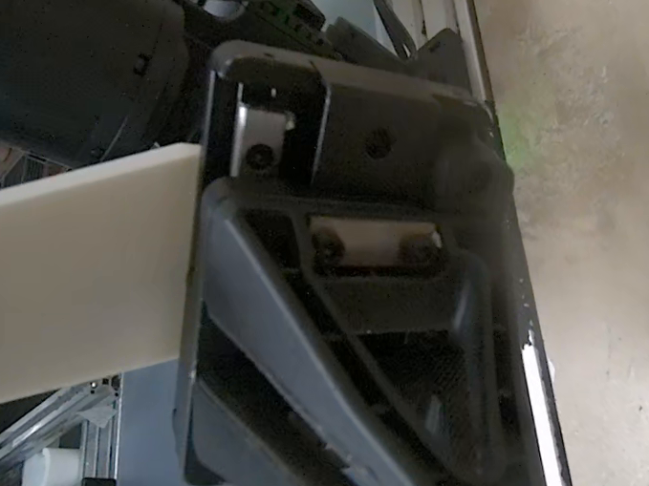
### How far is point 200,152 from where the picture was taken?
Maybe 5.8in.

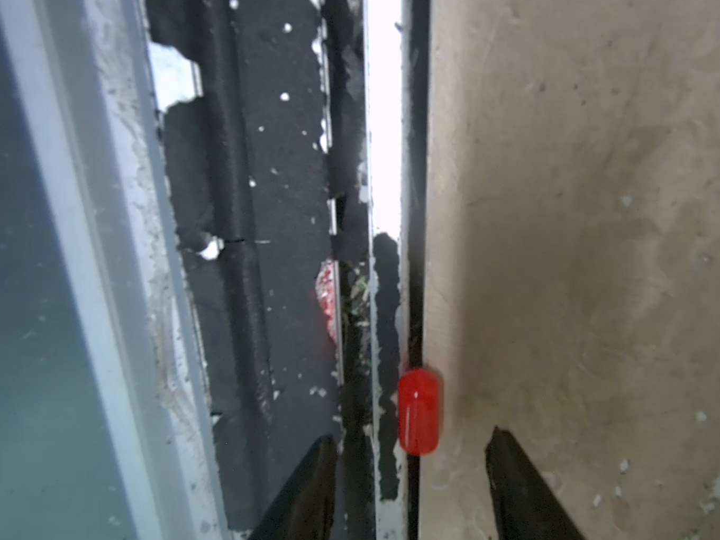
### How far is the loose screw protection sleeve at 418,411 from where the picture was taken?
Maybe 4.0in.

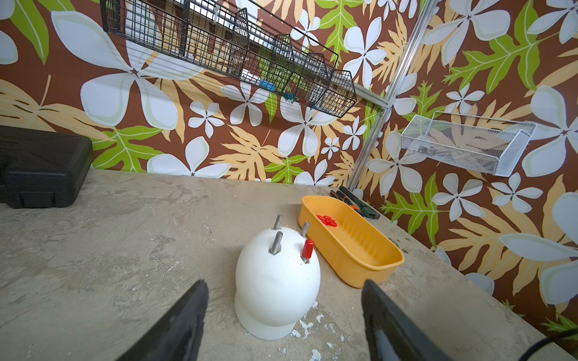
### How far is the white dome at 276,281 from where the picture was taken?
Maybe 9.2in.

